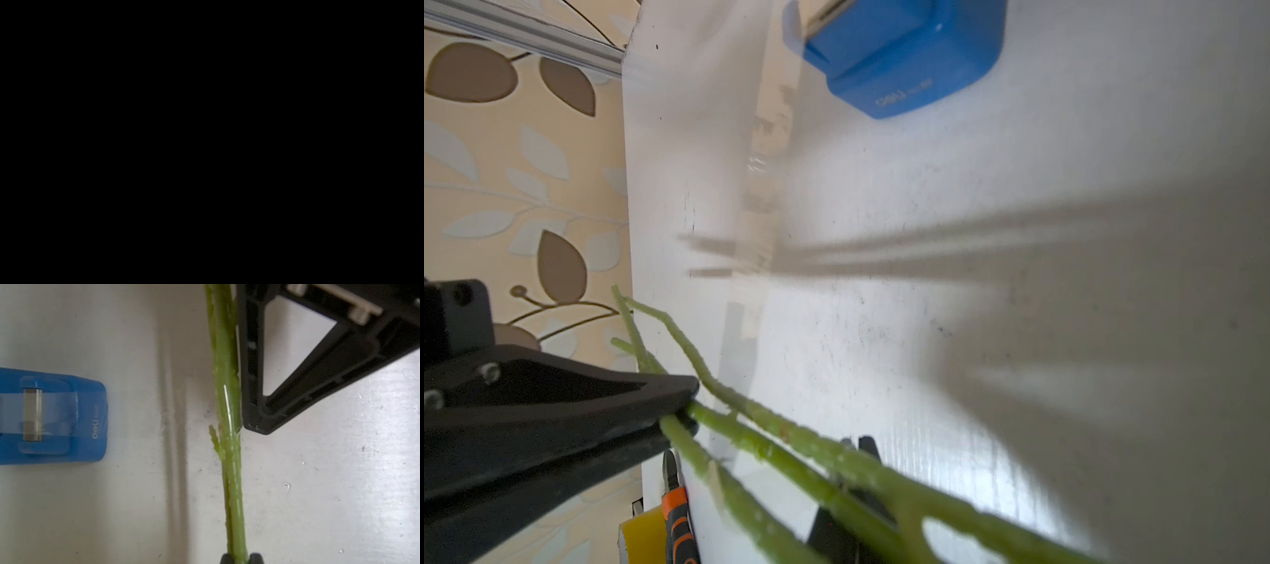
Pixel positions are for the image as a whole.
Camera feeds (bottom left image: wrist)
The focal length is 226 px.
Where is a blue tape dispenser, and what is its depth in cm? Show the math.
Location: (25, 414)
Edge pixels: (14, 369), (14, 463)
Size in the image = 463 - 369 = 94 px
Real size ≈ 5.0 cm
Distance = focal length * real size / size in the image = 226 * 5.0 / 94 = 12.0 cm
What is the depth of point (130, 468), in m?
0.156
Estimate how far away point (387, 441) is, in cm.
14.5
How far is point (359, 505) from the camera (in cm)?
14.7
